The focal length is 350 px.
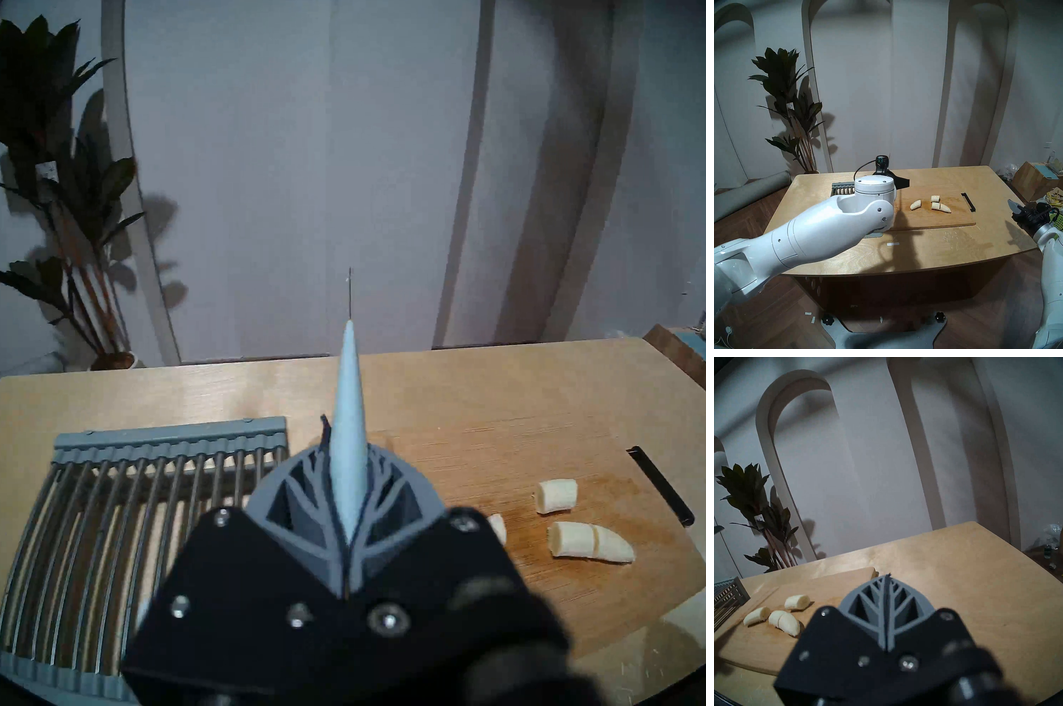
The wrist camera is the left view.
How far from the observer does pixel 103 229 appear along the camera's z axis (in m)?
1.13

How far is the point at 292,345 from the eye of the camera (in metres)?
1.83

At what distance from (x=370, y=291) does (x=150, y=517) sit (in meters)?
1.39

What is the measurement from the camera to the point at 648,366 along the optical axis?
560 millimetres

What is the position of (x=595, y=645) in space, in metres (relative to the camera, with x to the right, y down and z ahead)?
(0.192, 0.231, 0.212)

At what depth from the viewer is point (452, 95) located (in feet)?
3.73

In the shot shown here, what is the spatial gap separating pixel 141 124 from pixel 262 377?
132.2 cm

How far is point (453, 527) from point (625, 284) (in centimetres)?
220.5

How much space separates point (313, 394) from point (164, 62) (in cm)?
142.3

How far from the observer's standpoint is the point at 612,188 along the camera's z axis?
1411 millimetres

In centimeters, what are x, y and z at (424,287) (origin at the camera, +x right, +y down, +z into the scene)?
(32.2, -29.8, 156.0)

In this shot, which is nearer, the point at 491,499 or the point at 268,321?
the point at 491,499

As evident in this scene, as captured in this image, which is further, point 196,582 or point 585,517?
point 585,517

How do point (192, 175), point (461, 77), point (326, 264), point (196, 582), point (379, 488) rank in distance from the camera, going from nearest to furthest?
point (196, 582) → point (379, 488) → point (461, 77) → point (192, 175) → point (326, 264)

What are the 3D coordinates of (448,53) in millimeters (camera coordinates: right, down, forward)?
(338, -1043, 1053)

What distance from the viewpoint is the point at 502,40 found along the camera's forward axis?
1179 mm

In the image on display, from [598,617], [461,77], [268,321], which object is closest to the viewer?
[598,617]

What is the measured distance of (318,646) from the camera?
0.164 ft

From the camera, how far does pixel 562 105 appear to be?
134.9 centimetres

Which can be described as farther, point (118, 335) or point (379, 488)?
point (118, 335)

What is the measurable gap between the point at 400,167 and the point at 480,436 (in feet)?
3.87

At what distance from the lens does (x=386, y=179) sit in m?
1.29

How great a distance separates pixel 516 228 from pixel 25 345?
2.48 meters
